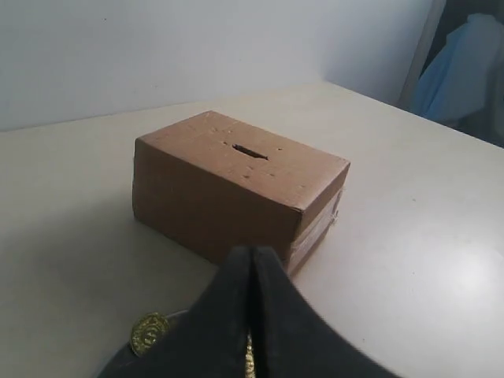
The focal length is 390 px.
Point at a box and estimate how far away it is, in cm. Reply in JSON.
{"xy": [221, 184], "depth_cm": 36.2}
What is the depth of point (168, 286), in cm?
37.5
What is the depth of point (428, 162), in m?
0.711
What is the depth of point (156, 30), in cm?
68.9
